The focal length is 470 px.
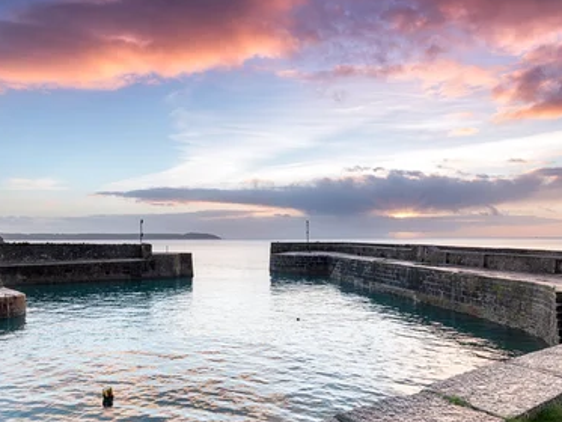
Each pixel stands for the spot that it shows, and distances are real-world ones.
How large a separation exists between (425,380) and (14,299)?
17603 mm

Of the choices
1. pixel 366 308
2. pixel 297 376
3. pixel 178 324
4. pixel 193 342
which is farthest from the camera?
pixel 366 308

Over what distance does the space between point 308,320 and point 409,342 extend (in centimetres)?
589

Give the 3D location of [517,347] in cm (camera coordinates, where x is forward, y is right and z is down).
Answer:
(1666, 809, 473)

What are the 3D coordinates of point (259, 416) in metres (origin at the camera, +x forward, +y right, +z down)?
(9.46, -0.44, 4.21)

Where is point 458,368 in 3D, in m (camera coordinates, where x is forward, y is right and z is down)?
(13.76, 5.07, 4.55)

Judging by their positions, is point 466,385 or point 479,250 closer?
point 466,385

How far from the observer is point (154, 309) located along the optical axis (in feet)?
83.8

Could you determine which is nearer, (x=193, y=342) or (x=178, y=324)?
(x=193, y=342)

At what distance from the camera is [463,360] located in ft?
48.3

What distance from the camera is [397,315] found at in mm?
23733

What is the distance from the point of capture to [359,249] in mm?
50733

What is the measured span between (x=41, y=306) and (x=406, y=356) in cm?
2026

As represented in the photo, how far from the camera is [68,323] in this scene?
2058cm

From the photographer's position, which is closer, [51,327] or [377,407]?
[377,407]

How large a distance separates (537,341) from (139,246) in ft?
121

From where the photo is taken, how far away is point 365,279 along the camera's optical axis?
3625cm

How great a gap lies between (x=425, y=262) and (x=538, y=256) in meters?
9.53

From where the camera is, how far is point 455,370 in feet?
44.6

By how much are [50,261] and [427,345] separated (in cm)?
3490

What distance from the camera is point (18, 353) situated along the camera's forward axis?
14710mm

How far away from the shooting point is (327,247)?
56.1 m

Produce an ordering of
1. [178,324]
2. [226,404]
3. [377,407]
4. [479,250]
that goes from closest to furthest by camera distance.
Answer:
[377,407] < [226,404] < [178,324] < [479,250]
